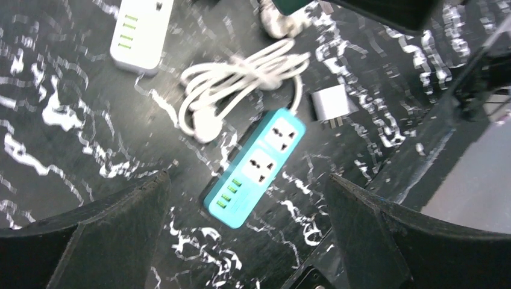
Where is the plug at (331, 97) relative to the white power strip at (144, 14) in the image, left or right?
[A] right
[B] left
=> A
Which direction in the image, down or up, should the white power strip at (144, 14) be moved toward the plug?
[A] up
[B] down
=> B
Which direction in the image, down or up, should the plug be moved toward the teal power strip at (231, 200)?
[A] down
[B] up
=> A
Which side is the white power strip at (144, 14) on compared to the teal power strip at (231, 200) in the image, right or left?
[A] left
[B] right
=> A
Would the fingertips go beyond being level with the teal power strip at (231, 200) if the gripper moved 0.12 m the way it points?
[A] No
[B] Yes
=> B
